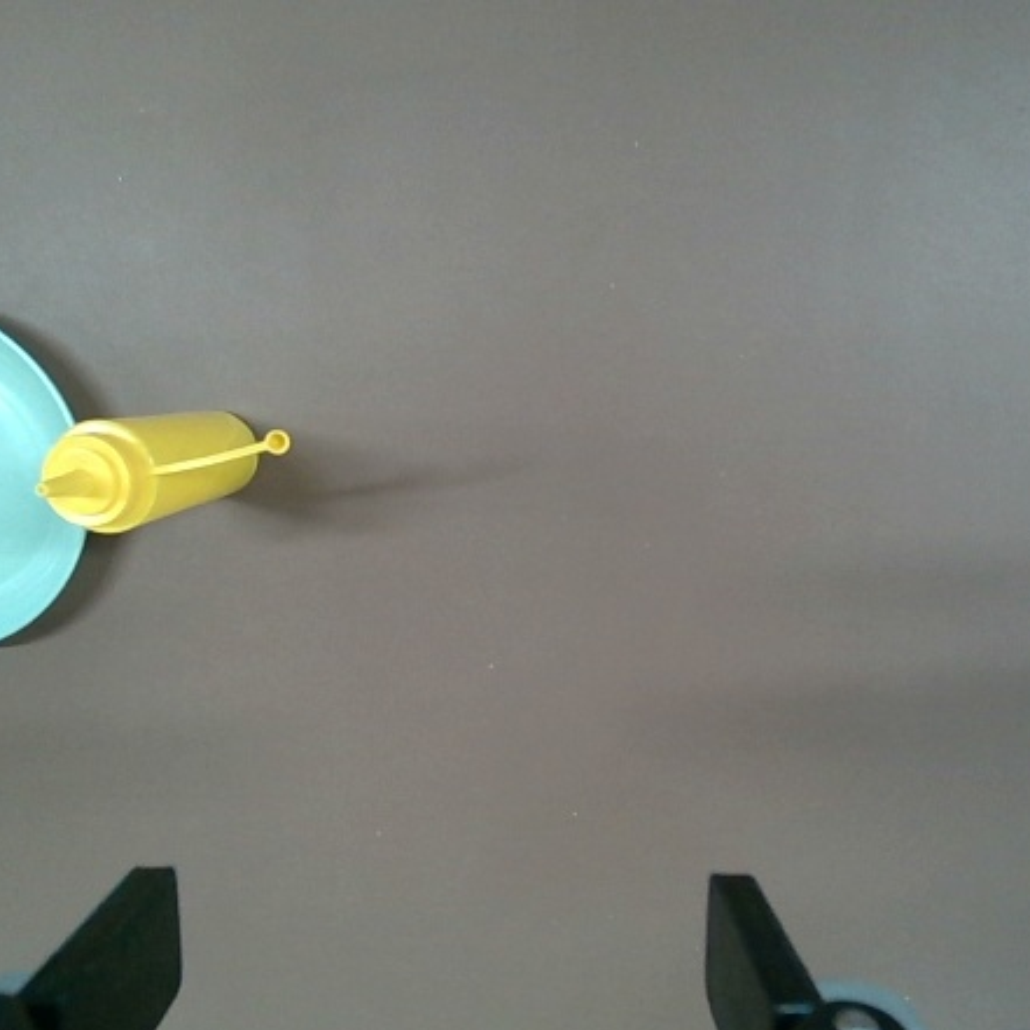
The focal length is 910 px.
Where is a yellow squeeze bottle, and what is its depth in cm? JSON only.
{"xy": [122, 472], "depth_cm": 37.1}
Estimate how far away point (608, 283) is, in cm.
48.4
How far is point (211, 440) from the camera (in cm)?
44.8
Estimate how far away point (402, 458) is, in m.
0.51
